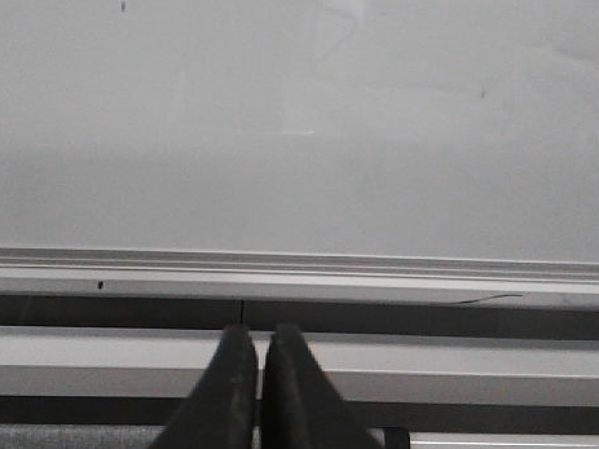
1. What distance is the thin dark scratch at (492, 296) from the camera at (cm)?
Approximately 23.6 centimetres.
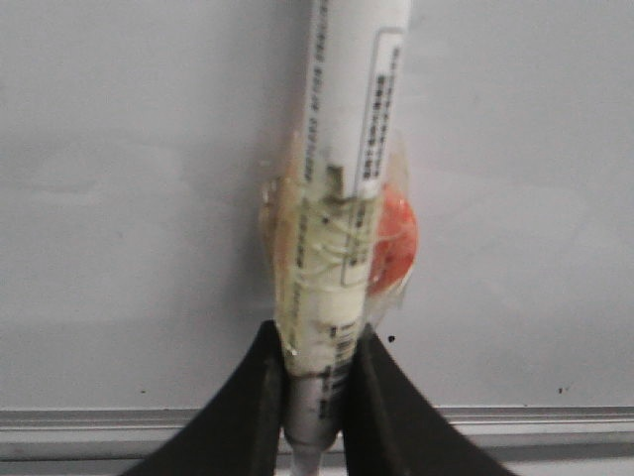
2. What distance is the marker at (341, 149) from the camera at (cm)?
Approximately 7.2 centimetres.
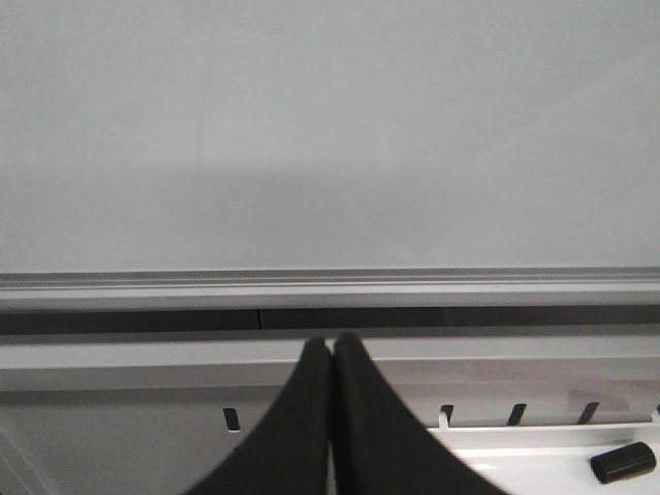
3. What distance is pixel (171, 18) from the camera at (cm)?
Approximately 16.2 centimetres.
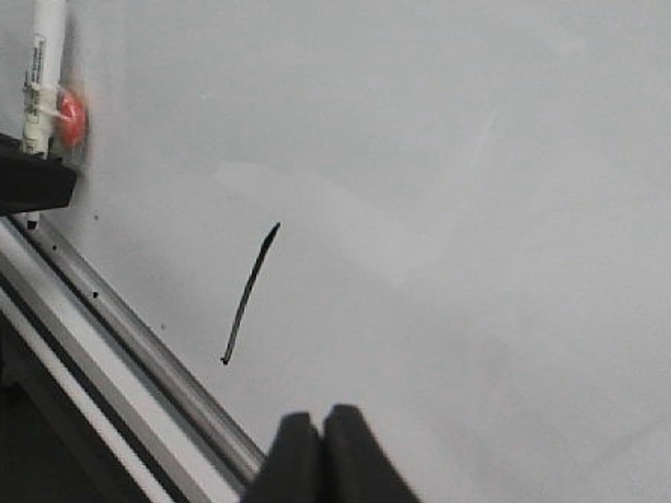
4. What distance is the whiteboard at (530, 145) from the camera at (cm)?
Approximately 22.0 centimetres.
